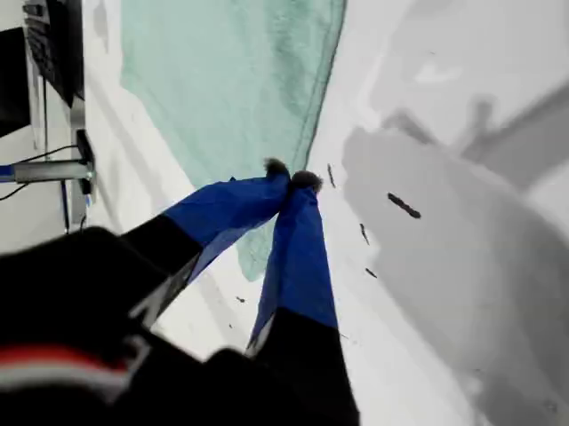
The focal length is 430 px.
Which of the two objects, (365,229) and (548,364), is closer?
(548,364)

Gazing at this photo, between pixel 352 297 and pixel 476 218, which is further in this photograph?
pixel 352 297

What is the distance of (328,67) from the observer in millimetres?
197

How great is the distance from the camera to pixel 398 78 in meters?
0.167

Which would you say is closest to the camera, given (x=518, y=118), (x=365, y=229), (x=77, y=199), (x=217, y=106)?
(x=518, y=118)

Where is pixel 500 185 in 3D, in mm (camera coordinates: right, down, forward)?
(71, -9, 142)

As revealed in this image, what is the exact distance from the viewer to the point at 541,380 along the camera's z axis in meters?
0.141

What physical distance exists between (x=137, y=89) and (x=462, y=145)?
0.335 m

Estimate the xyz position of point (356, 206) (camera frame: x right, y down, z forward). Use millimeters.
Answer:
(34, -3, 198)

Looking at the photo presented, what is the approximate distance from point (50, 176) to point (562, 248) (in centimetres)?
63.7

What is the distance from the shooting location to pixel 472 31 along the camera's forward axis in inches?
5.51

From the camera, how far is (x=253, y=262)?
0.279 meters

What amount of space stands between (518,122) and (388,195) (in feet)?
0.194

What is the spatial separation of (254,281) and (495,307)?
161 millimetres

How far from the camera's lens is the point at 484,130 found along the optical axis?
0.143m

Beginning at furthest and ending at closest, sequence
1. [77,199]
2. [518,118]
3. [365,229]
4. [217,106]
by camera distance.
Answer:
1. [77,199]
2. [217,106]
3. [365,229]
4. [518,118]

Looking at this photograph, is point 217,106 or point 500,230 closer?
point 500,230

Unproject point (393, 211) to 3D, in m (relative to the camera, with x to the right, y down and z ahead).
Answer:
(0.046, -0.001, 0.182)

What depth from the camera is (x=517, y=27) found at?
0.420 feet

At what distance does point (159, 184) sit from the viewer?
407mm

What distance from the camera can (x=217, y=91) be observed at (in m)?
0.284

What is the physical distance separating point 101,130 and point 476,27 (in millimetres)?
504

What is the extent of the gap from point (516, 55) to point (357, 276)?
0.370ft
